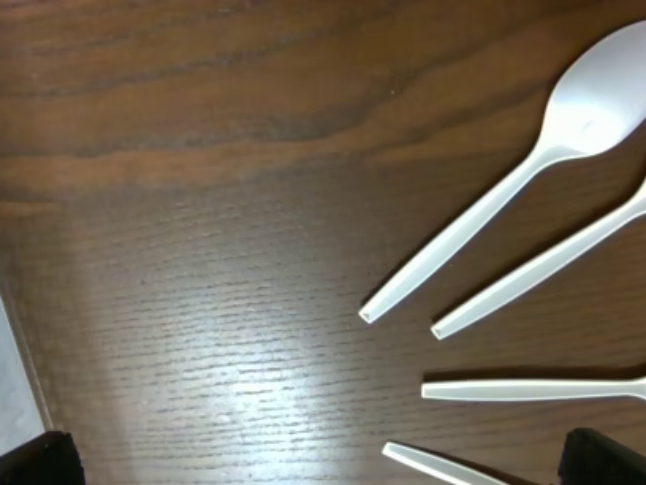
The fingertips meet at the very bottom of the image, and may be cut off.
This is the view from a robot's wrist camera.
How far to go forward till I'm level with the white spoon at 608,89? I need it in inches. Something like 5.6 in.
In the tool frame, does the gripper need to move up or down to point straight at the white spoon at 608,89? The gripper should go up.
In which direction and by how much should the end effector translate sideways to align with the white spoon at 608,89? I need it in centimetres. Best guess: 11.6 cm to the right.
